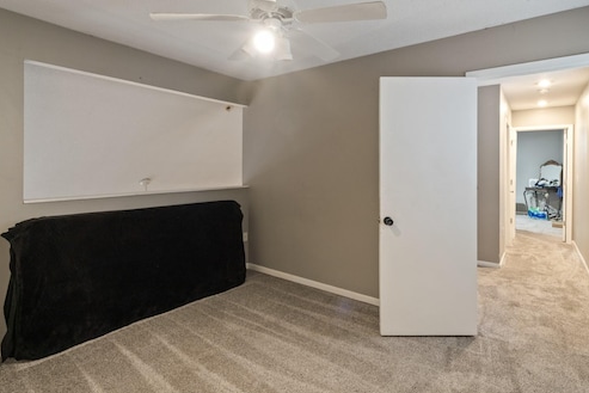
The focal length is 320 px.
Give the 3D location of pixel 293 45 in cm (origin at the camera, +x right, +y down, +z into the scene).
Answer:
(-1, -137, 285)

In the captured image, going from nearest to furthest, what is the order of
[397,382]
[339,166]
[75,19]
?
[397,382]
[75,19]
[339,166]

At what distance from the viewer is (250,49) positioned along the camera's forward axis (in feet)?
6.80

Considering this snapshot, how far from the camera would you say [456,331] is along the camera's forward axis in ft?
8.46

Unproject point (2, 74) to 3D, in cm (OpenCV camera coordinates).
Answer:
(-206, -87, 231)

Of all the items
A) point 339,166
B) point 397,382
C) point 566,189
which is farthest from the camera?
point 566,189

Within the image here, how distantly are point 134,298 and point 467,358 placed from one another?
2.67 m

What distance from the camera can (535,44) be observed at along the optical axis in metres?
2.23

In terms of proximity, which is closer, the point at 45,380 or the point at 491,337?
the point at 45,380

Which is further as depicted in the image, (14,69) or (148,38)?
(148,38)

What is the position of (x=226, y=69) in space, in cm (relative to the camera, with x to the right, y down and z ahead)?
(-78, -147, 366)

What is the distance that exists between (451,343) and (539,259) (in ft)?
10.0

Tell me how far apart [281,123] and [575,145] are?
16.0 feet

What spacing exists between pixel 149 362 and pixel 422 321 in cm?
204

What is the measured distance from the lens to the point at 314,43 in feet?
7.32

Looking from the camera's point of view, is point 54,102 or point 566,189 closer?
point 54,102

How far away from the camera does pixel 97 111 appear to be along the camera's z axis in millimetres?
2884

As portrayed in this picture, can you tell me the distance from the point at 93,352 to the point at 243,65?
290 cm

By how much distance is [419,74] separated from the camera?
109 inches

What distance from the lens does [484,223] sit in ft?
13.9

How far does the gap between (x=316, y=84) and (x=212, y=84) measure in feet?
4.02

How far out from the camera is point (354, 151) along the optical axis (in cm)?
323

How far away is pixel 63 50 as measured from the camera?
101 inches
